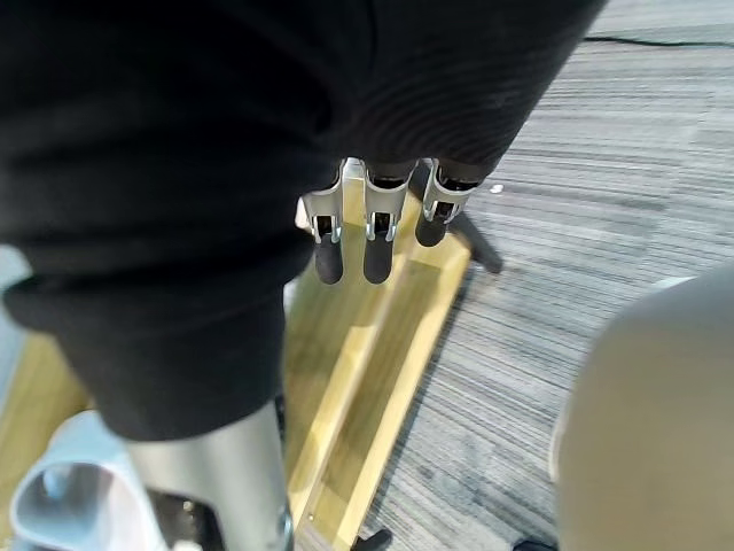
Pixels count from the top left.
(1) Find the depth of the point at (487, 435). Give it in cm. Format: JSON
Solution: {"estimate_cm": 52}
(2) Let me know the depth of the point at (485, 400). Give it in cm. Format: JSON
Solution: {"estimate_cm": 53}
(3) If I'm looking through this camera, how far away is the point at (344, 147)? Give it in cm. Format: JSON
Solution: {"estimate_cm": 6}
(4) What's the distance from my viewpoint to the point at (629, 459)? Give it in cm. Format: JSON
Solution: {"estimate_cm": 12}
(5) Tell me the distance from the camera to the point at (415, 333). Give it in cm. Format: JSON
Solution: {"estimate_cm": 52}
(6) Is it the case that the point at (516, 397) is closer to the camera than the point at (271, 429)? Format: JSON
Solution: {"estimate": false}
(7) Length of the straight line joining the point at (415, 333) and the point at (344, 147)? Give it in cm. Format: JSON
Solution: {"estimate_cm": 47}
